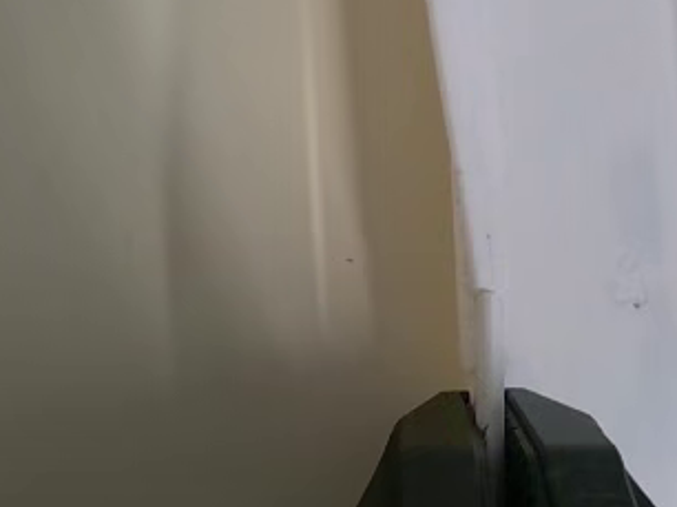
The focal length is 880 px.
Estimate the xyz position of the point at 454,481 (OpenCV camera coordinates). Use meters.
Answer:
(0.010, 0.019, 0.070)

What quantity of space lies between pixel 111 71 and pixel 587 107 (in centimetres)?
7.2

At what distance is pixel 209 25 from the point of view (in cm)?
10.6

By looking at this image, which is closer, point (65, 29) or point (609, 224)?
point (65, 29)

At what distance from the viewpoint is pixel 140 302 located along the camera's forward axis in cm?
9.2

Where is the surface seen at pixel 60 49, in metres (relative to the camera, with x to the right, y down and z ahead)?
(-0.028, -0.020, 0.093)

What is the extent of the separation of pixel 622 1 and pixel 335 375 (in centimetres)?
8.3

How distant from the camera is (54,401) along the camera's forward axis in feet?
0.278

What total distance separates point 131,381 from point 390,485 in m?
0.031

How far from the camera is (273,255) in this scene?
0.104m

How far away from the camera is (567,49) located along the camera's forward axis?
0.133 meters

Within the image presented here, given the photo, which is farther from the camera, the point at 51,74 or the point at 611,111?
the point at 611,111

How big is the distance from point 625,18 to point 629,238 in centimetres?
3.7

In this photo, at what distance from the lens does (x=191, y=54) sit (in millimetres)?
104

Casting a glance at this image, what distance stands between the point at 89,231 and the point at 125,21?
0.025m

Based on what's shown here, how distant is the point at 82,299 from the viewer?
89 millimetres

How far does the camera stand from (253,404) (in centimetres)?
9.7

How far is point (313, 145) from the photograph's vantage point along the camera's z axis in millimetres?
111

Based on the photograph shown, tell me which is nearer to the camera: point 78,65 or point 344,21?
point 78,65

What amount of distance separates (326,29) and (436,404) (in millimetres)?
55

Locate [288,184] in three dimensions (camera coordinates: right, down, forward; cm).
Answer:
(-0.6, -0.8, 10.7)
